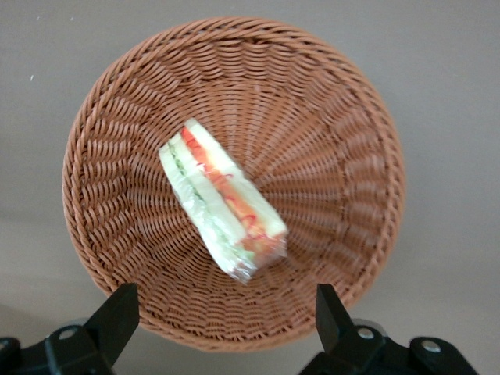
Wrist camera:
* **camera range to the sandwich:** 8.4 in
* **gripper opening for the sandwich:** 1.9 in
